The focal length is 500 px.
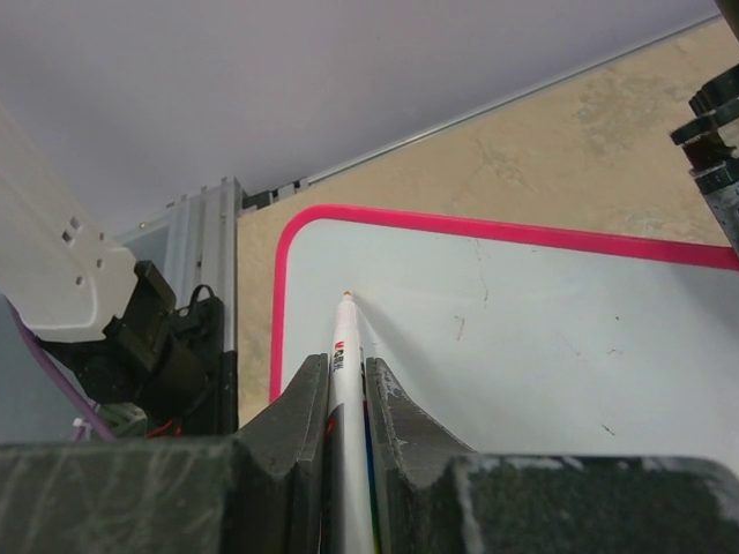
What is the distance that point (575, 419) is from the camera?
14.7cm

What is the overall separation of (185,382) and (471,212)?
292 millimetres

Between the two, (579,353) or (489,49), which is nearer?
(579,353)

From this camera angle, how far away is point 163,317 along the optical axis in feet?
1.201

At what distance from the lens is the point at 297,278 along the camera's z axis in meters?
0.200

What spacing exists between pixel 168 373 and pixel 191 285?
0.570 feet

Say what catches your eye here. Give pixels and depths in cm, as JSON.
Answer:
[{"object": "marker", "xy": [348, 346], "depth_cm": 14.2}, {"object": "board", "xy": [575, 335], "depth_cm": 15.1}]

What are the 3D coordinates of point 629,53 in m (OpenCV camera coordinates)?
(0.283, -0.243, 0.551)

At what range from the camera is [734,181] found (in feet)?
0.348

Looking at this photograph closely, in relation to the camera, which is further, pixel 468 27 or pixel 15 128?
pixel 468 27

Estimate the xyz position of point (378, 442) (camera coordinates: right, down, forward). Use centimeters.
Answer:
(0.1, 2.9, 8.9)

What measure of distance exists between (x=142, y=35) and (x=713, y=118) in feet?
1.735

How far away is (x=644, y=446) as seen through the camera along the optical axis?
143mm

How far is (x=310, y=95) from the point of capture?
0.570 meters

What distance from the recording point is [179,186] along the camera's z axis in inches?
24.72

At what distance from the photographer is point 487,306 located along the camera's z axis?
162mm

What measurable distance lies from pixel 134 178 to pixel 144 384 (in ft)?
1.104

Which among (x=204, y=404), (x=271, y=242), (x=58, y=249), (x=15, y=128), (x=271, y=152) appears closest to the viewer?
(x=15, y=128)
